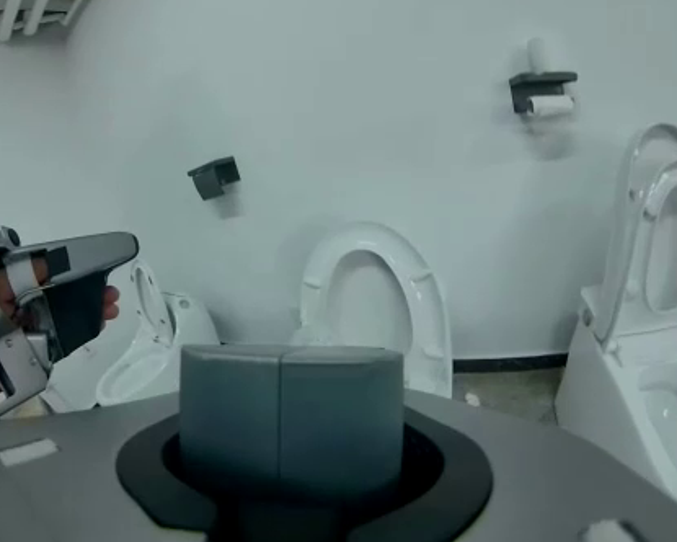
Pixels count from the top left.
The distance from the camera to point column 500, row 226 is 727 mm.
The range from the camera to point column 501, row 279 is 807 mm.
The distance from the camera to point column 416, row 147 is 691 mm.
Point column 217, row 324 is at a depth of 1369 mm.
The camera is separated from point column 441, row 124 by 641 mm.
